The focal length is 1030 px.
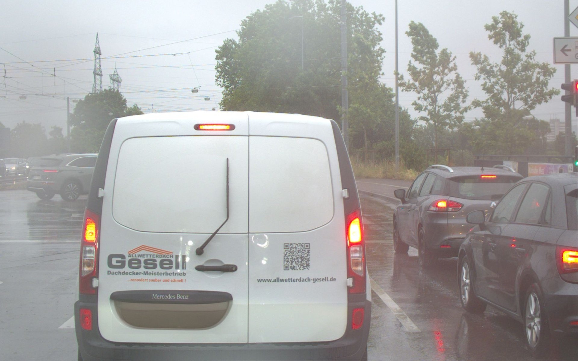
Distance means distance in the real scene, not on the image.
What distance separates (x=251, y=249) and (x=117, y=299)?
2.62ft

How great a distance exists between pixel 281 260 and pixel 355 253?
1.38 feet

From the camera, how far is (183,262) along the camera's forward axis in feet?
18.9

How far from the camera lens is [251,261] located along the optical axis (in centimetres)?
578

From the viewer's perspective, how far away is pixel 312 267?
5822 millimetres

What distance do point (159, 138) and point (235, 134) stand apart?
1.43 feet

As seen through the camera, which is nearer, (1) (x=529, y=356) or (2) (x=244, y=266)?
(2) (x=244, y=266)

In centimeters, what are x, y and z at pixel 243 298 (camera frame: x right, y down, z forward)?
(-24, 67, 575)

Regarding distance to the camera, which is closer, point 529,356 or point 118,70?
point 118,70

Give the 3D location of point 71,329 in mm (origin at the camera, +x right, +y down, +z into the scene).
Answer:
(-1199, 841, 5729)

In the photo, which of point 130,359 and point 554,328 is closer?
point 130,359

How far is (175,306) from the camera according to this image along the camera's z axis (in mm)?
5744

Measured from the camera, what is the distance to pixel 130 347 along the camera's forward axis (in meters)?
5.75

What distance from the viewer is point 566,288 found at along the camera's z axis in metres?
7.35

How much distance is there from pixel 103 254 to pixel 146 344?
56 cm

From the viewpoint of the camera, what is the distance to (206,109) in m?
5.78

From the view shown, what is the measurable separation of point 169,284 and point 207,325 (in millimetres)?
309

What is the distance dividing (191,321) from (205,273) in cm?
28

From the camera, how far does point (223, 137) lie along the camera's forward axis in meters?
6.29

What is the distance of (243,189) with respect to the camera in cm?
579

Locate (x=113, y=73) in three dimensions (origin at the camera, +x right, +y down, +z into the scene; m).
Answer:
(-0.98, -0.58, 5.82)
